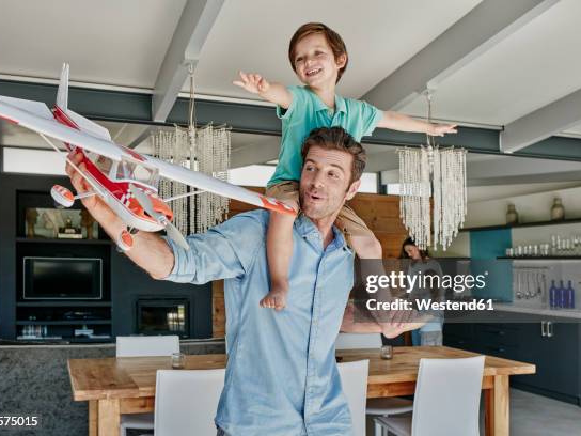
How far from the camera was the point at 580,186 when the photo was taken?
788 centimetres

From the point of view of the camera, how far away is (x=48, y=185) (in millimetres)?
7405

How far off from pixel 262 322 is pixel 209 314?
250 inches

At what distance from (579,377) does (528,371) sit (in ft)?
10.5

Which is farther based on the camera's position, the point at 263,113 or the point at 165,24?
the point at 263,113

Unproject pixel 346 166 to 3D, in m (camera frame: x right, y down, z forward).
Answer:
(0.12, -0.11, 1.36)

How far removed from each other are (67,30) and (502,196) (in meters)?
6.85

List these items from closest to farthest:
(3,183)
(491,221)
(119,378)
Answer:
1. (119,378)
2. (3,183)
3. (491,221)

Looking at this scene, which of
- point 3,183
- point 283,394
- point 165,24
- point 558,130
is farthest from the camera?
point 3,183

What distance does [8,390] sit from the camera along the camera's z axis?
4.32 meters

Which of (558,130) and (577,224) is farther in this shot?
(577,224)

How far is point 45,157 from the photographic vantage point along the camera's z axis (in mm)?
7484

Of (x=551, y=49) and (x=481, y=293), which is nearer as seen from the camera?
(x=551, y=49)

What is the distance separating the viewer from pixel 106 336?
7.39m

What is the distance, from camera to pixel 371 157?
26.0 ft

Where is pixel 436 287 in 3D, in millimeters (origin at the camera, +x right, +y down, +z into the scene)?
(1736, 833, 7668)

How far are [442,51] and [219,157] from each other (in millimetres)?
1838

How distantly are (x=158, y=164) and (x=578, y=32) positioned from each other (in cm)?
384

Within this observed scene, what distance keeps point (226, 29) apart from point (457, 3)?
139cm

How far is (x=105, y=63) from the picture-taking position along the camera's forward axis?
4528 millimetres

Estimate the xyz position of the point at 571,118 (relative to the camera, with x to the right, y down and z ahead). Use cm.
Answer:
(232, -82, 529)

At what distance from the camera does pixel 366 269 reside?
7.89 meters

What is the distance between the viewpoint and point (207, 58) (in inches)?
175
